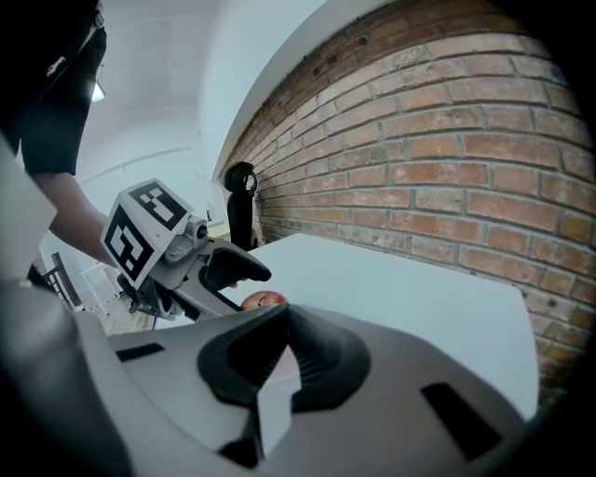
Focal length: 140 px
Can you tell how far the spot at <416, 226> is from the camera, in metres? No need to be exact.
Around 0.28 m.
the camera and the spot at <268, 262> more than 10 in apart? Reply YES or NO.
YES.
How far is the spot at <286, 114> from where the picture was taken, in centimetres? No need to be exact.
Around 48 cm.
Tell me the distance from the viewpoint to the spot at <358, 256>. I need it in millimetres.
Around 386 mm.
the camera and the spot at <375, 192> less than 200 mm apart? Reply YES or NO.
NO.
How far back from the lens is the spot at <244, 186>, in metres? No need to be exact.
Around 0.73 m.
